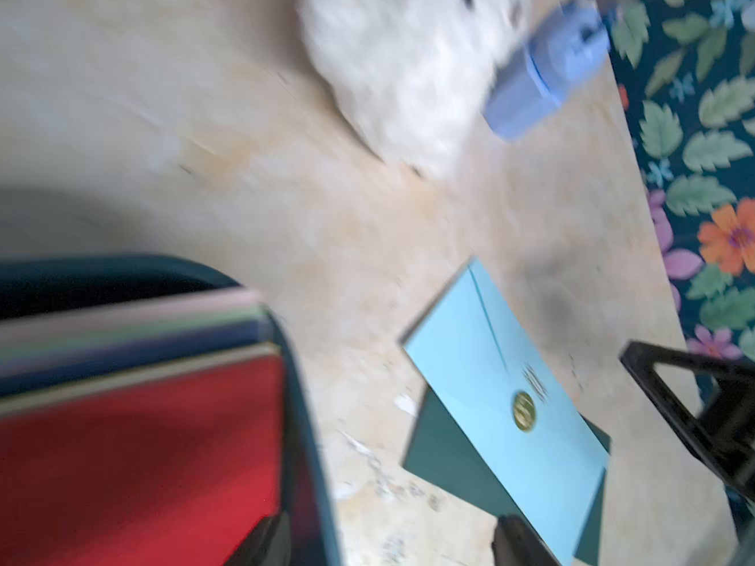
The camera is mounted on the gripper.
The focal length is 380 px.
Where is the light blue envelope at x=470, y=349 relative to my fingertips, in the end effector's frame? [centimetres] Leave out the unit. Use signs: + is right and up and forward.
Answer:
[5.5, -6.6, 19.0]
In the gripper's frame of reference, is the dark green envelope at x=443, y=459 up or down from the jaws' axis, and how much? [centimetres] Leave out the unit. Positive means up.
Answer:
-11.1
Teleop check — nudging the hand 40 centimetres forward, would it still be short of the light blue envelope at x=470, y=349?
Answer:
no
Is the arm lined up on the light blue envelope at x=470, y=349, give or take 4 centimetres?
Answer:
no
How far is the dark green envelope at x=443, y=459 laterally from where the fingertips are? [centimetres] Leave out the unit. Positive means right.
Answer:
3.1
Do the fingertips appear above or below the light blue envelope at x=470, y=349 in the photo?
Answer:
below
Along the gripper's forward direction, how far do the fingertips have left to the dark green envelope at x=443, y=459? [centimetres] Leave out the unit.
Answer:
13.0
